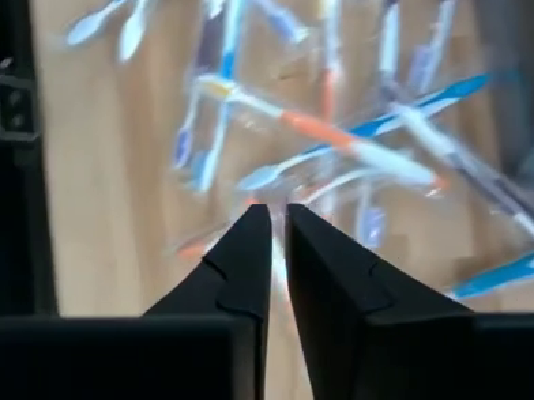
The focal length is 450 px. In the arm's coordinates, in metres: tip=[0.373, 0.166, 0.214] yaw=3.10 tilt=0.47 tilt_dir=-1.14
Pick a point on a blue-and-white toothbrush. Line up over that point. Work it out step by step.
Blue-and-white toothbrush: at (207, 161)
Going straight down, the gripper lands at: (324, 193)
Error right in the picture ≈ -0.084 m
Error up in the picture ≈ 0.023 m
Picture right, in the arm's axes = (cos(yaw), sin(yaw)) = (cos(3.10), sin(3.10)) = (-0.999, 0.042)
Picture up, in the arm's axes = (-sin(yaw), cos(yaw)) = (-0.042, -0.999)
Move = error right × picture right + error up × picture up = -0.084 × (-0.999, 0.042) + 0.023 × (-0.042, -0.999) = (0.083, -0.027) m
New position = tip + move = (0.373, 0.166) + (0.083, -0.027) = (0.456, 0.139) m
Length of the move = √(0.083² + (-0.027)²) = 0.087 m
Lined up to begin with (within 0.02 m)? 0.087 ≥ 0.02, so no
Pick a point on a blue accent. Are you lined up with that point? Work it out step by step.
Blue accent: at (515, 271)
Going straight down, the gripper lands at: (324, 193)
Error right in the picture ≈ 0.123 m
Error up in the picture ≈ -0.050 m
Picture right, in the arm's axes = (cos(yaw), sin(yaw)) = (cos(3.10), sin(3.10)) = (-0.999, 0.042)
Picture up, in the arm's axes = (-sin(yaw), cos(yaw)) = (-0.042, -0.999)
Move = error right × picture right + error up × picture up = 0.123 × (-0.999, 0.042) + (-0.050) × (-0.042, -0.999) = (-0.121, 0.055) m
New position = tip + move = (0.373, 0.166) + (-0.121, 0.055) = (0.252, 0.221) m
Length of the move = √((-0.121)² + 0.055²) = 0.133 m
Lined up (within 0.02 m)? 0.133 ≥ 0.02, so no
